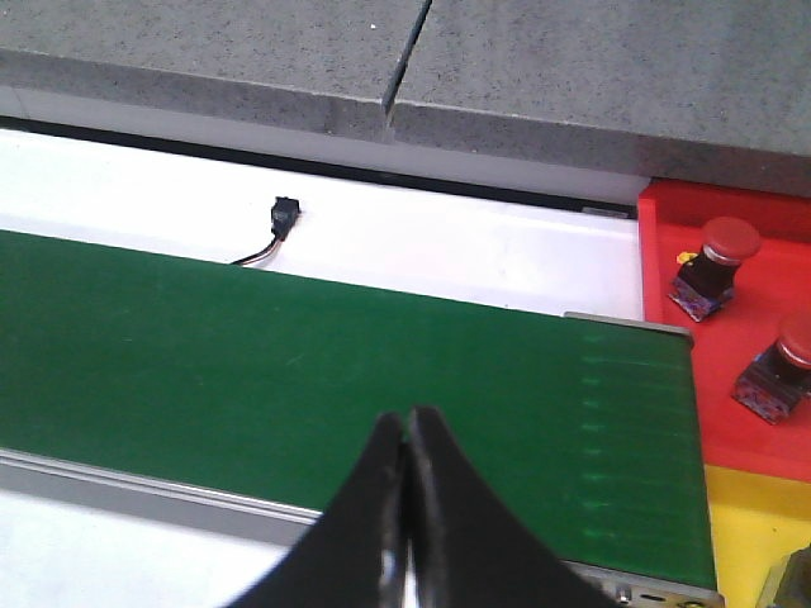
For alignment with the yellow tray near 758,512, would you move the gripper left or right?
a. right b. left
a
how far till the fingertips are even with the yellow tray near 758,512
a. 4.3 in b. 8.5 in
b
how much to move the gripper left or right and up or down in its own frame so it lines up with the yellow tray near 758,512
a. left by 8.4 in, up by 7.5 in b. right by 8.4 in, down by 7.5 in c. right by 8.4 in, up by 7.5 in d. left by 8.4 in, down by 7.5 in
b
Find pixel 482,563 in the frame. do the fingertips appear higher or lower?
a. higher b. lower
a
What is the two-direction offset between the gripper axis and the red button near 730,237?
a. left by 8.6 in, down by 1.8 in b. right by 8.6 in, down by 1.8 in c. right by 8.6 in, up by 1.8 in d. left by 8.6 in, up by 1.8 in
b
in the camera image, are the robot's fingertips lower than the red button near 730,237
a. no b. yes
b
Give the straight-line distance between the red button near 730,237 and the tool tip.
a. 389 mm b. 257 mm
a
